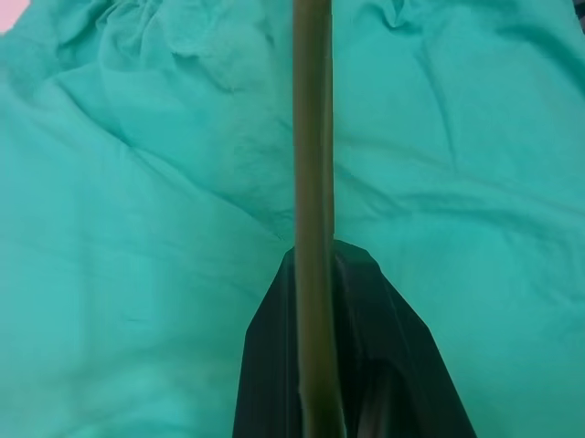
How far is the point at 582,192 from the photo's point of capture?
13.7cm

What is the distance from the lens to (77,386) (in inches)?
5.66

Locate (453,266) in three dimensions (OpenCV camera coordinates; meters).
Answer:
(0.062, 0.018, 0.138)

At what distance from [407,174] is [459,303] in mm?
54

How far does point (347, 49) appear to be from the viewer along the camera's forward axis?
0.535 ft

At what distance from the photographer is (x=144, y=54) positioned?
186mm

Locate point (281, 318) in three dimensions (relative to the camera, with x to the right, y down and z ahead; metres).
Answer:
(-0.002, 0.019, 0.070)

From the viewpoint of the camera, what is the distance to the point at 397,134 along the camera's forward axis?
0.152 meters

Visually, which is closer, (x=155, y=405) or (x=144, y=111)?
(x=155, y=405)

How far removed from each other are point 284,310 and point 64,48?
0.210 metres

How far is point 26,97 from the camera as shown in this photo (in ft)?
0.618

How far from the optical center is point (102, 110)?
0.182 m

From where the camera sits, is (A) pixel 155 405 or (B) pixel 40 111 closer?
(A) pixel 155 405

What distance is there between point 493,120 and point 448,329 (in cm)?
8.8

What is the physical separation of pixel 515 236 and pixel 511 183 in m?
0.022

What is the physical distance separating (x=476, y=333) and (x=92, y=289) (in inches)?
6.28

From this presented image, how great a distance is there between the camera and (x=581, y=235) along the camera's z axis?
0.133m

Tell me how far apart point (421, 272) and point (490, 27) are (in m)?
0.111

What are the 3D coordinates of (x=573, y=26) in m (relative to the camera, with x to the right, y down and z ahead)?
(0.114, -0.079, 0.143)

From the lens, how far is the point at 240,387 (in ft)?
0.202
